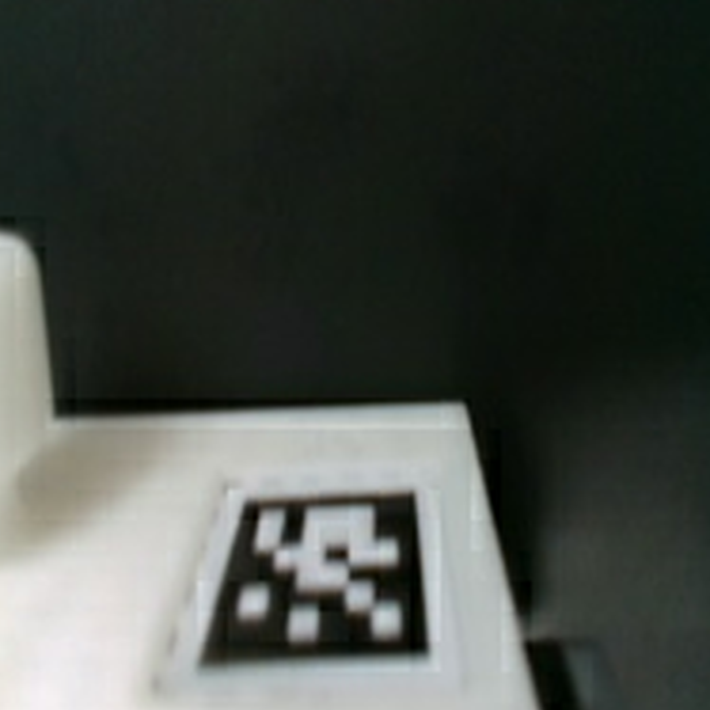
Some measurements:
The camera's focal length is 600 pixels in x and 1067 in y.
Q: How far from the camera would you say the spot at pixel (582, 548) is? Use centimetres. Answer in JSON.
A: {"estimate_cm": 9.1}
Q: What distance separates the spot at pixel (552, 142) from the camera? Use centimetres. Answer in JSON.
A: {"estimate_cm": 8.0}
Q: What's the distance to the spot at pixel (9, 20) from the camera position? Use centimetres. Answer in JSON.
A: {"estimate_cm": 7.9}
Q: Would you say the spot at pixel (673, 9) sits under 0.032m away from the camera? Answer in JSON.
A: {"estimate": false}
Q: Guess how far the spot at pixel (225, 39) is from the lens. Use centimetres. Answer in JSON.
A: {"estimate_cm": 7.9}
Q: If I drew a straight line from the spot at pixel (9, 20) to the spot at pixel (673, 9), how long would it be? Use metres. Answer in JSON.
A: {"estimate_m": 0.086}
